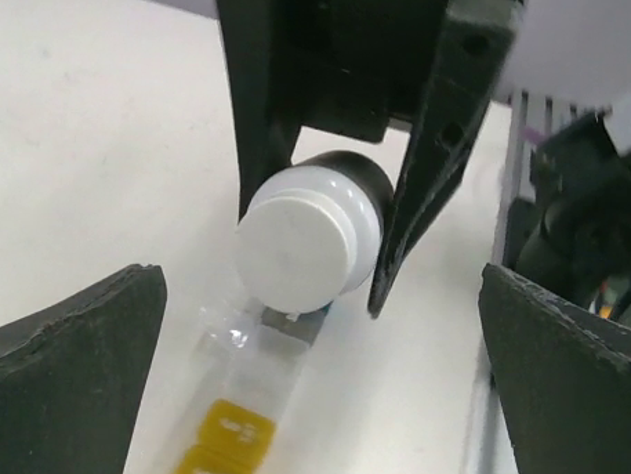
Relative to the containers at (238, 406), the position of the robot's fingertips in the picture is higher.
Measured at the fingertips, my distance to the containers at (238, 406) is 20.0cm.
